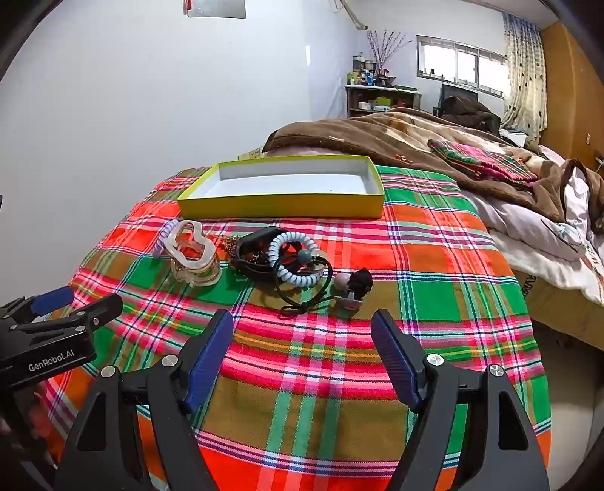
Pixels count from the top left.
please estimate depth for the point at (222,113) 101.6 centimeters
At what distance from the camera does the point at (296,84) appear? 135.8 centimeters
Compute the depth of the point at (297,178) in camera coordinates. 38.1 centimeters
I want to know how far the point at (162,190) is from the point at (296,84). 147.2 centimeters
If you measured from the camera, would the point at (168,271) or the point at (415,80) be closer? The point at (168,271)
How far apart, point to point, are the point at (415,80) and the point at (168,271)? 279.1 centimeters
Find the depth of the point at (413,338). 8.3 centimeters
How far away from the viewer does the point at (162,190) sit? 41.1 centimeters
